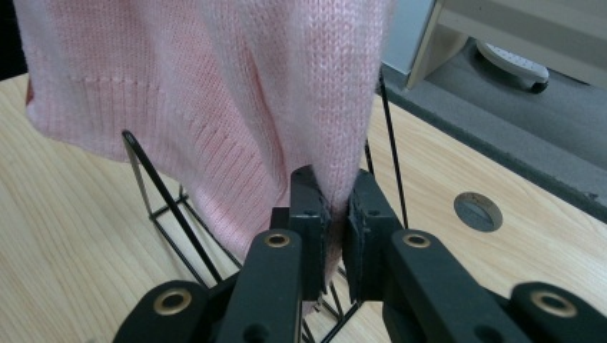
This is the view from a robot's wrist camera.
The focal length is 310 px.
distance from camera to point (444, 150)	379 mm
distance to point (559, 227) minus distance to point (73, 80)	166 mm
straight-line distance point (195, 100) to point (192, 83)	9 mm
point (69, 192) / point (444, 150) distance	416 mm
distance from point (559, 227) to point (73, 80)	422 mm
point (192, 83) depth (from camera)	144 mm
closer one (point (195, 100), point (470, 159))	Point (195, 100)
